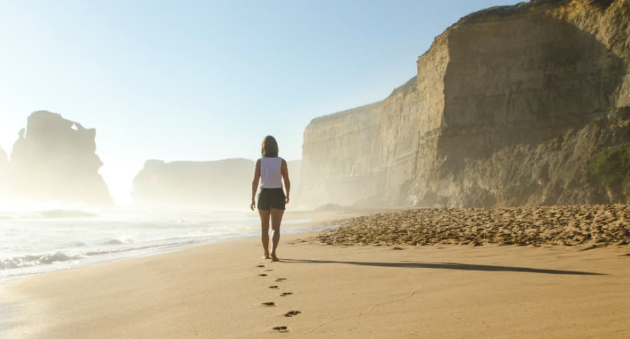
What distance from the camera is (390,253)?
611 cm

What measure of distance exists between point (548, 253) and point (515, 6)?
2664 cm

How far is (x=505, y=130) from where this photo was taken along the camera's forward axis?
87.0ft

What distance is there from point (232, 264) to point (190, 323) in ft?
9.81

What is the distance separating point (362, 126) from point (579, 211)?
186 feet

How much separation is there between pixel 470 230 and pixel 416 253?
2605mm

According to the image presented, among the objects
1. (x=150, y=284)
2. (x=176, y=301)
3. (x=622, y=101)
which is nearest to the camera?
(x=176, y=301)

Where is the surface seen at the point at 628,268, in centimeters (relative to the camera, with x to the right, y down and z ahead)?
(280, 88, 372)

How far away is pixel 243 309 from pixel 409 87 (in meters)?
48.1

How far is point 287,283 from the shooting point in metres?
4.13

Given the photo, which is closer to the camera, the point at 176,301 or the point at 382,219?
the point at 176,301

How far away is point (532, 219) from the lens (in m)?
8.99

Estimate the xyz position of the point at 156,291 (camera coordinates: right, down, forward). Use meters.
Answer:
(-1.58, 1.22, 4.17)

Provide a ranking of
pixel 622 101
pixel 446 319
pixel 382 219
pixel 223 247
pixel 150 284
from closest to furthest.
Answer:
pixel 446 319 < pixel 150 284 < pixel 223 247 < pixel 382 219 < pixel 622 101

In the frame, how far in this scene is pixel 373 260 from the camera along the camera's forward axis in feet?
18.2

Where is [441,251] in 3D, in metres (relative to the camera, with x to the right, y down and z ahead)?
(1.83, 1.19, 6.02)

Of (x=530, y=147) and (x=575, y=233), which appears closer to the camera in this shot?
(x=575, y=233)

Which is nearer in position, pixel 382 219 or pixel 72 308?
pixel 72 308

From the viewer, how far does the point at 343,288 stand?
3647 mm

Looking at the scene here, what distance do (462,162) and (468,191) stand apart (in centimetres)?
259

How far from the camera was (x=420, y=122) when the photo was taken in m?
36.4

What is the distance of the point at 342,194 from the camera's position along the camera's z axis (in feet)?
221

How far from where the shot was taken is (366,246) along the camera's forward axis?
7.21 meters
